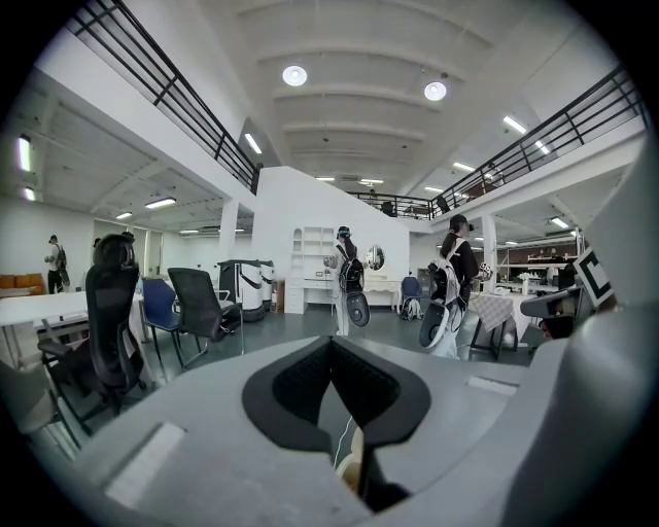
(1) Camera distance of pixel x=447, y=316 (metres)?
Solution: 1.1 meters
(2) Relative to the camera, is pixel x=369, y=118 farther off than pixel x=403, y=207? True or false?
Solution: false
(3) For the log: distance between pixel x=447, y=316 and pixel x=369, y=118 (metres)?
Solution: 6.3 meters
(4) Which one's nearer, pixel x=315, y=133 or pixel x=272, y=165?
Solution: pixel x=315, y=133
